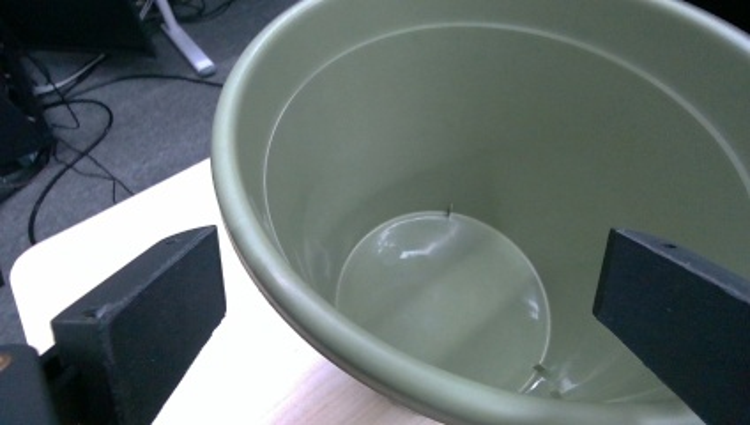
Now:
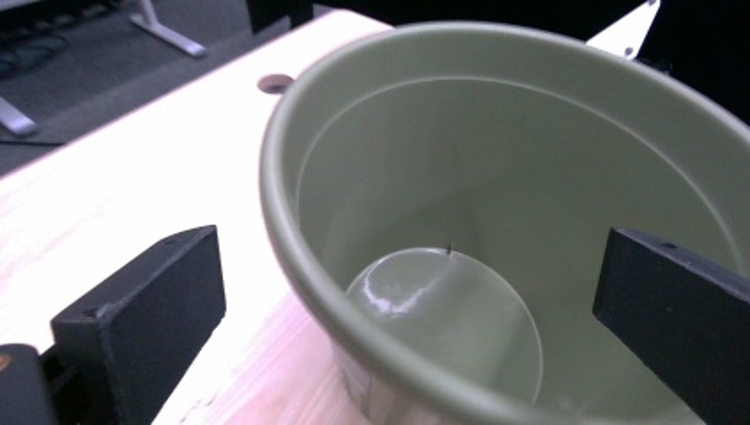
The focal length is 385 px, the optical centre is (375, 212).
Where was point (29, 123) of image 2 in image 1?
[210, 64]
